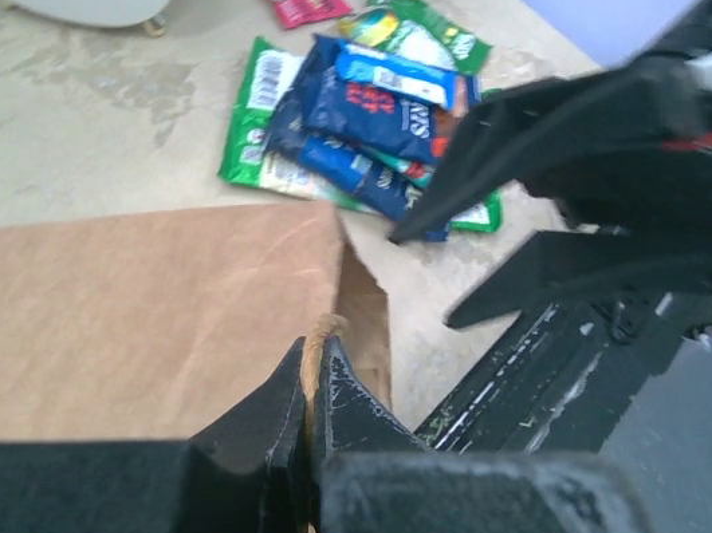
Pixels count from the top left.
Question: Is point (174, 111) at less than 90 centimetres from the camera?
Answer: yes

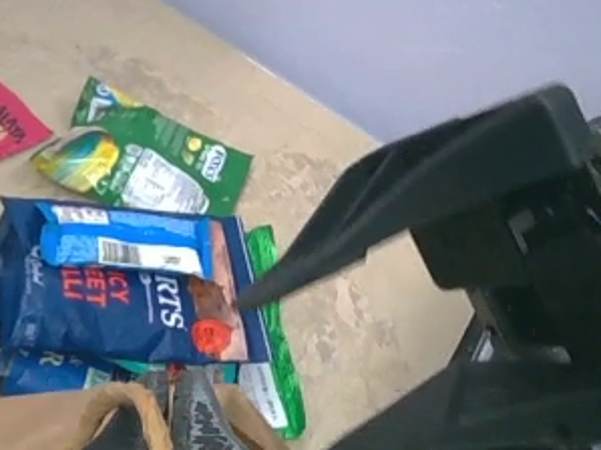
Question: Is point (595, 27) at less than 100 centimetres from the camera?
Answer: yes

